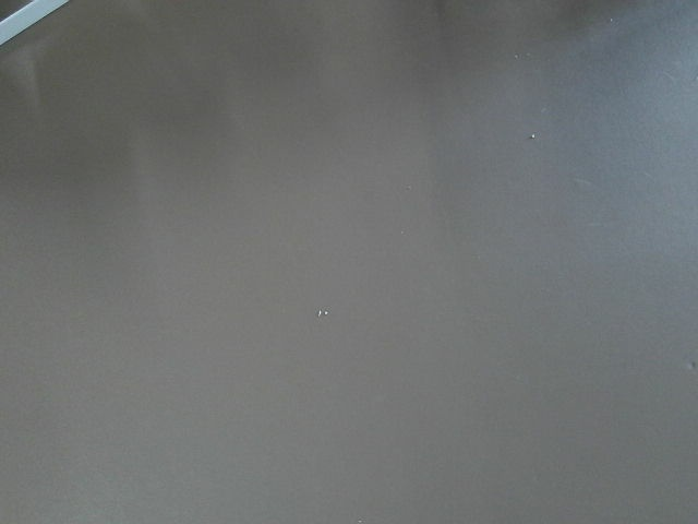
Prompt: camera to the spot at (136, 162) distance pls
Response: 309 mm, roughly.

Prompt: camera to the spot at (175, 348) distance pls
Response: 308 mm, roughly.

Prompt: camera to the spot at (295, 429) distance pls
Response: 310 mm, roughly.

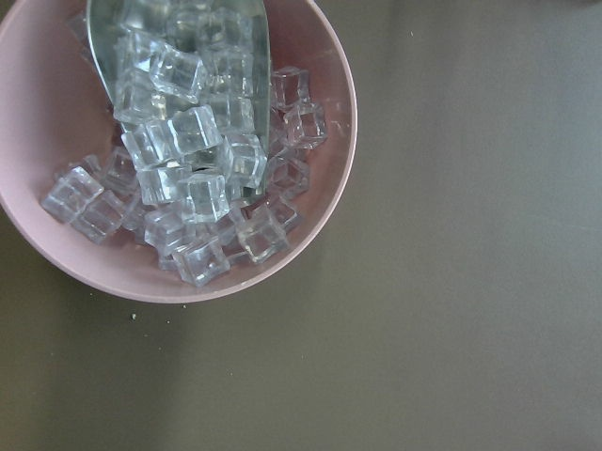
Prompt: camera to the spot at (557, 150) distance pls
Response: 345 mm, roughly.

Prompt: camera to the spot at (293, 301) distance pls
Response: 329 mm, roughly.

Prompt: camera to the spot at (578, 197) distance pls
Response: 346 mm, roughly.

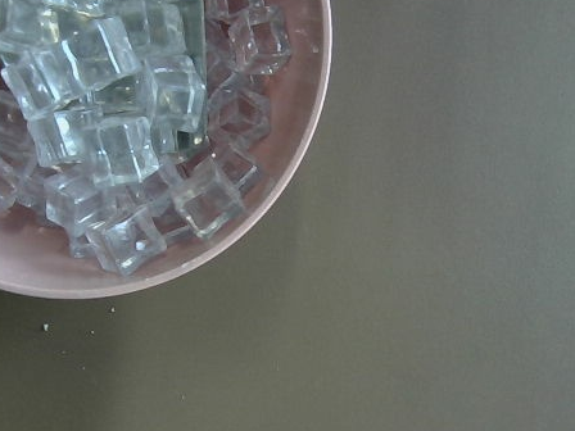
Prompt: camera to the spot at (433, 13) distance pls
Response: 330 mm, roughly.

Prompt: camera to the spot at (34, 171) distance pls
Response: 257 mm, roughly.

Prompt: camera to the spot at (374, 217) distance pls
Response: 327 mm, roughly.

